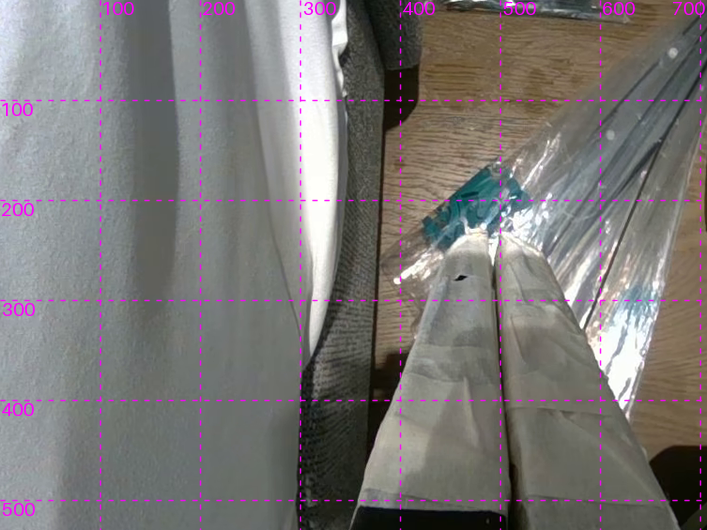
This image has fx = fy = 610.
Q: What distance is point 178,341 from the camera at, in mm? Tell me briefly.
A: 160 millimeters, roughly.
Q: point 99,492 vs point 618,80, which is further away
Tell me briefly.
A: Point 618,80, I'd say.
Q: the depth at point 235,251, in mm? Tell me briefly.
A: That's 191 millimeters.
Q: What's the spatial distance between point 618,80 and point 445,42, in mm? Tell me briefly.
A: I'd say 188 millimeters.
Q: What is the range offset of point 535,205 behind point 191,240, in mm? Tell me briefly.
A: By about 420 millimeters.
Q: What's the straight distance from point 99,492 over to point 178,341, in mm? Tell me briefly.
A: It comes to 40 millimeters.
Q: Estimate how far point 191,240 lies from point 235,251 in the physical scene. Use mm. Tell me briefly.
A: Around 29 millimeters, point to point.
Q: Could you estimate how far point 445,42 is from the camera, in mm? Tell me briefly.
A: That's 659 millimeters.
